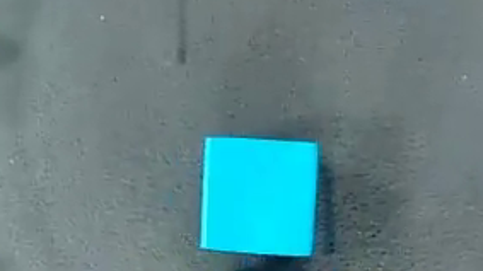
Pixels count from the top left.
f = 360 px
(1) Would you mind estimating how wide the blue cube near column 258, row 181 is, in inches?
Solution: Around 1.1 inches
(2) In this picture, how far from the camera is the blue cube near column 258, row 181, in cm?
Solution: Around 8.9 centimetres
